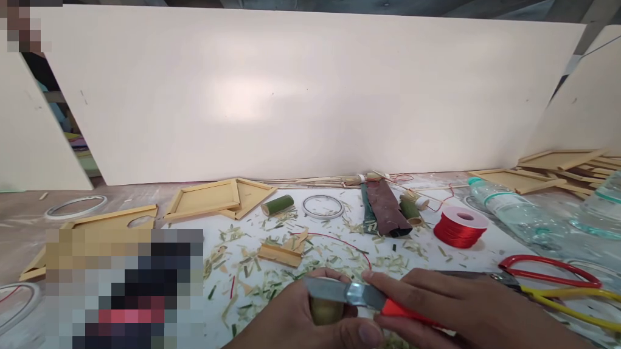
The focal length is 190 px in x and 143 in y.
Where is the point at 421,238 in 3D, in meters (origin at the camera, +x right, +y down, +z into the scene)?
(0.187, 0.141, 0.356)

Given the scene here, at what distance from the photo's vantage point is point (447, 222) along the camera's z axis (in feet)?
1.081

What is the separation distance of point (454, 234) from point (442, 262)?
58mm

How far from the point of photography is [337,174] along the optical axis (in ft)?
1.879

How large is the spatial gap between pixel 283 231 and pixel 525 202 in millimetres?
444

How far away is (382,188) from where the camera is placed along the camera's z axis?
18.42 inches

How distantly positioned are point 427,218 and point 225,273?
0.376 m

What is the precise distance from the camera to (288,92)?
1149 mm

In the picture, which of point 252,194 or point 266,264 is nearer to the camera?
point 266,264

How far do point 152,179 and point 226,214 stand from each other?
13.40 inches

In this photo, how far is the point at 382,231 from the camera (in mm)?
352

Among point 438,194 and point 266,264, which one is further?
point 438,194

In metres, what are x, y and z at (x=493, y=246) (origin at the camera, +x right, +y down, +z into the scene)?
(0.299, 0.153, 0.351)

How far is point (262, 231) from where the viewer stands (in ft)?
1.169

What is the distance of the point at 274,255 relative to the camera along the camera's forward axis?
0.308 meters

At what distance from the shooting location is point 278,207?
400 mm

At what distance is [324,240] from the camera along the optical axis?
0.340m

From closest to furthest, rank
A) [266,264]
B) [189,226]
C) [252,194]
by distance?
[266,264] → [189,226] → [252,194]

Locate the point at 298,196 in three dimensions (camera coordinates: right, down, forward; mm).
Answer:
(-29, 65, 453)

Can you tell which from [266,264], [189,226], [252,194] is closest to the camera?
[266,264]

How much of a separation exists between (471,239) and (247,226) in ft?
1.199

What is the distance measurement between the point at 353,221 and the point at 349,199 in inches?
3.05
